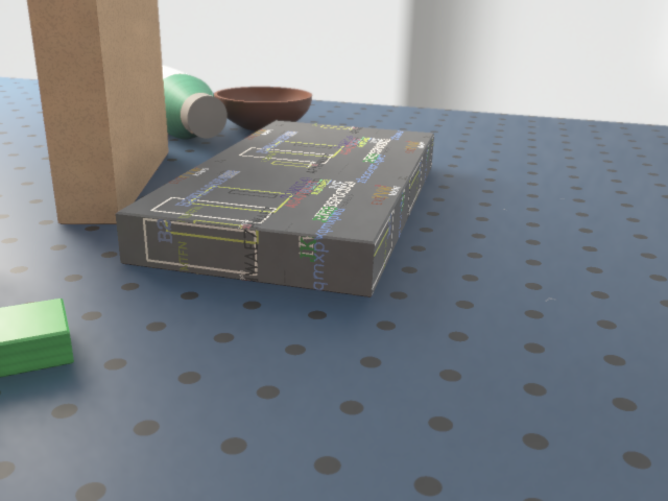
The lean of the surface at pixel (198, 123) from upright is 0 degrees.
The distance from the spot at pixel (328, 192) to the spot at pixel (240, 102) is 23.0 centimetres.
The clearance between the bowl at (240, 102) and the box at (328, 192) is 5.4 centimetres.
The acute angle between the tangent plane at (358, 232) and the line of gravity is 90 degrees.
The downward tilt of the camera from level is 22 degrees.
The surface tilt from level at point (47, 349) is 90 degrees.
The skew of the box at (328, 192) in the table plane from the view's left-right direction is 76 degrees.
